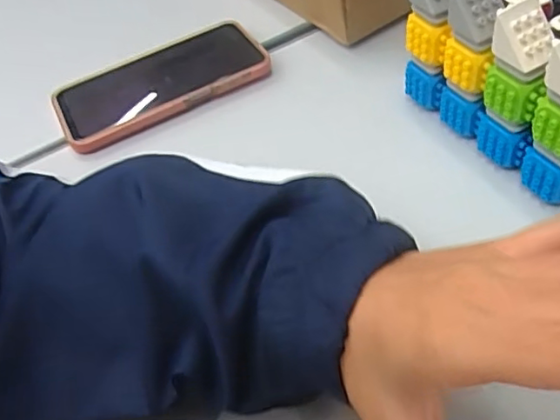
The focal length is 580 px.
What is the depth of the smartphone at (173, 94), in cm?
47.6
